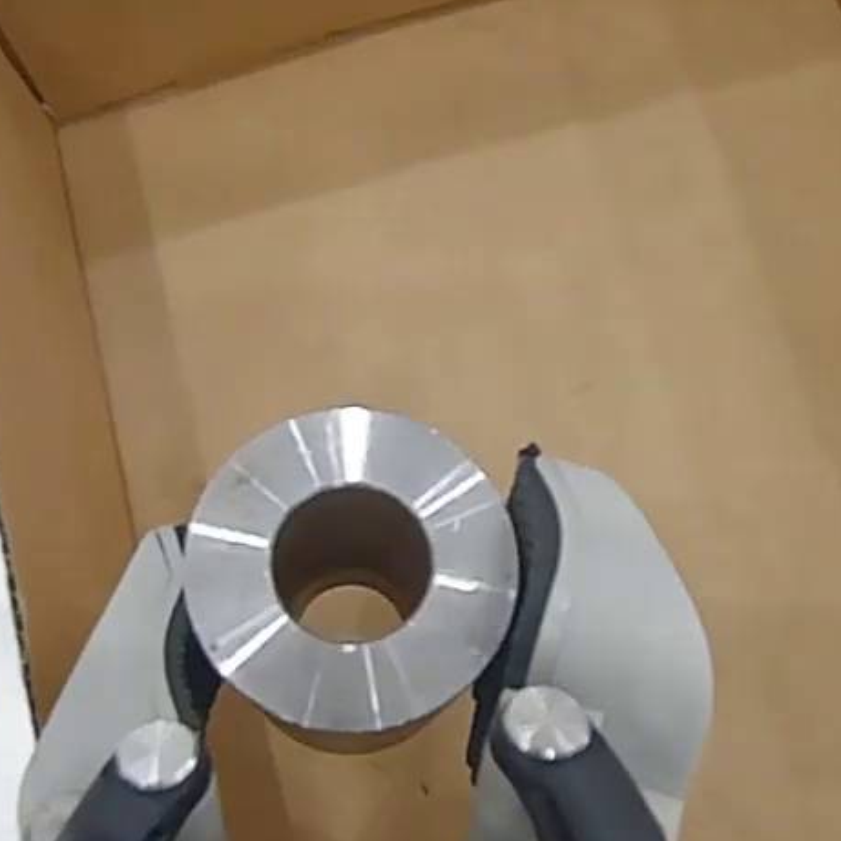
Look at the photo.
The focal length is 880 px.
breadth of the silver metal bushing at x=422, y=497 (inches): 1.6
